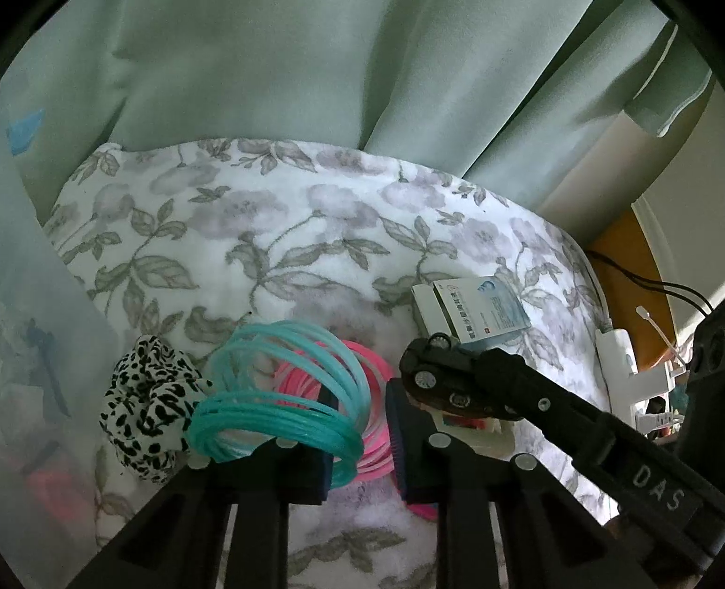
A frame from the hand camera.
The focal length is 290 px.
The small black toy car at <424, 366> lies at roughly 13.8 centimeters from the camera.
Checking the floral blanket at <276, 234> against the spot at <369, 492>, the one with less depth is the spot at <369, 492>.
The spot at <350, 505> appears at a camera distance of 12.0 centimeters.
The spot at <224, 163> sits 22.7 centimeters from the camera.
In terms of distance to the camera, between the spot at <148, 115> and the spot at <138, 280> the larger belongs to the spot at <148, 115>.
